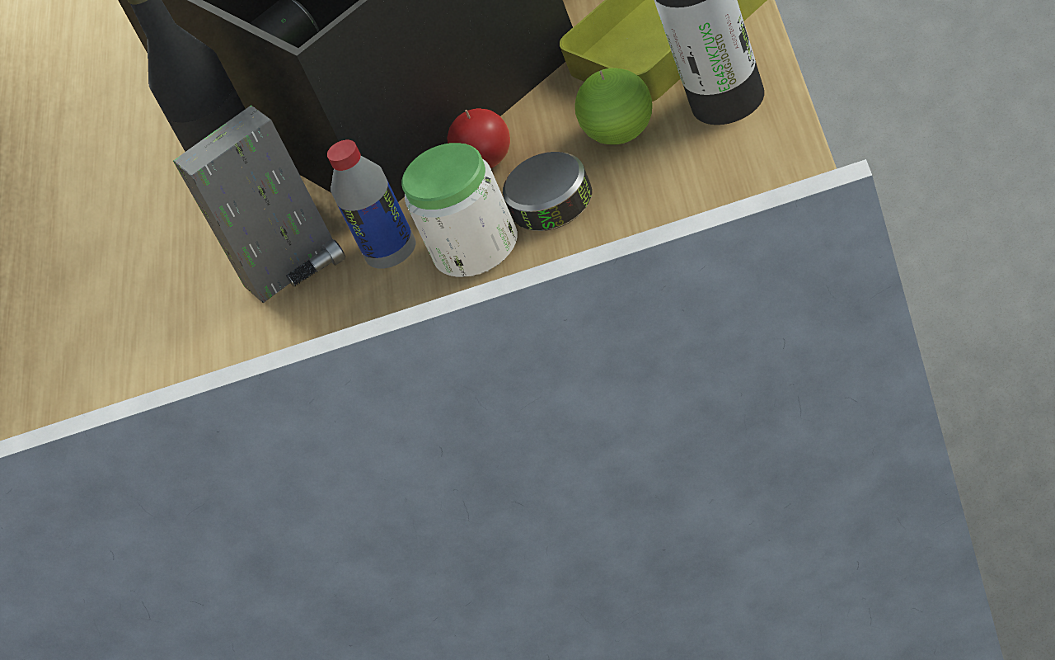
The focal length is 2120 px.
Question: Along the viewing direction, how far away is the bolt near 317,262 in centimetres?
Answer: Approx. 215 cm.

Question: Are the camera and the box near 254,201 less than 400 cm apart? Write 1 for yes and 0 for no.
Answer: 1

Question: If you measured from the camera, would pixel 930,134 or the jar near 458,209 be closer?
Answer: The jar near 458,209.

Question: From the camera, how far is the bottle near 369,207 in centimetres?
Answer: Approx. 208 cm.

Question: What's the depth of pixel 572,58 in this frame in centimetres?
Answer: Approx. 223 cm.

